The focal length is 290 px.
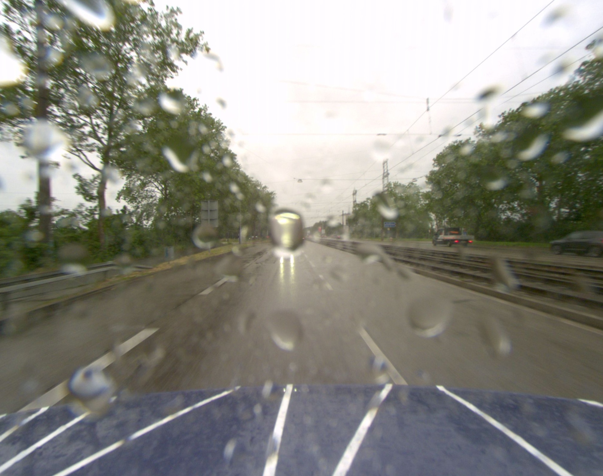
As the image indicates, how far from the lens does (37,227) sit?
12037mm

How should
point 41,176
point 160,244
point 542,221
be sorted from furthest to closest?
1. point 542,221
2. point 160,244
3. point 41,176

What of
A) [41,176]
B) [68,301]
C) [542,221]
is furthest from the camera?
[542,221]

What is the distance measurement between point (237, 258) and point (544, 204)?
38297 mm

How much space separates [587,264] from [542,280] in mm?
6849

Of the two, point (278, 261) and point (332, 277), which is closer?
point (332, 277)

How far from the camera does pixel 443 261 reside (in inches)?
548

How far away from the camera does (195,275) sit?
1250cm

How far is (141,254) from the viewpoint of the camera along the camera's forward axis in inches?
869

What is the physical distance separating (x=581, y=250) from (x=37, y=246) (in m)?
30.3

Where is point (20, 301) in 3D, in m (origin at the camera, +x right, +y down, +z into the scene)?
(-7.59, 1.71, 7.59)

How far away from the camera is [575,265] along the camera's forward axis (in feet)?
37.9

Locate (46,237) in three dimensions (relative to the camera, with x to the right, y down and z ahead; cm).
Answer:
(-1090, -2, 1209)

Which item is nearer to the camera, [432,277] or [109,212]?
[432,277]

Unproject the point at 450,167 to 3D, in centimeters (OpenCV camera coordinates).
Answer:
(2342, -1111, 4742)

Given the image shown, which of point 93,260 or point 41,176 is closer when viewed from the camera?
point 41,176

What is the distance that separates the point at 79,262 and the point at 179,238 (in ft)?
71.6

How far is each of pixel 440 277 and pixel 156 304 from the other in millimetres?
8158

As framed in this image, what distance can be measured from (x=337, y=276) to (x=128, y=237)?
16.3 meters

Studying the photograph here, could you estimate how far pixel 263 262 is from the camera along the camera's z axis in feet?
59.8

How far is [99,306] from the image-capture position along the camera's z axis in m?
7.20

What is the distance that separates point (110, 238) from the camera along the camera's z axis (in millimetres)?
17857

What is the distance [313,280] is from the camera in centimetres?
969
